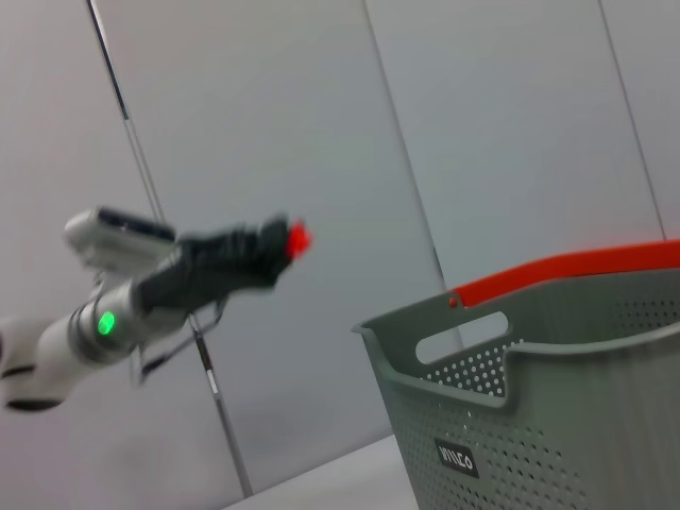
From the viewpoint of this photo, the orange handle @ (575, 265) is 671 millimeters away.
The z-distance from the camera to point (164, 215) is 858 millimeters.
Between point (20, 304) and point (494, 493), the one closer to the camera is point (494, 493).
The depth of point (191, 440) exceeds that of point (657, 418) by 543 millimeters.
Weighing point (585, 38) against point (145, 440) for camera distance, the nearer is point (585, 38).
The orange handle @ (575, 265) and point (657, 418) are 376 millimeters apart.
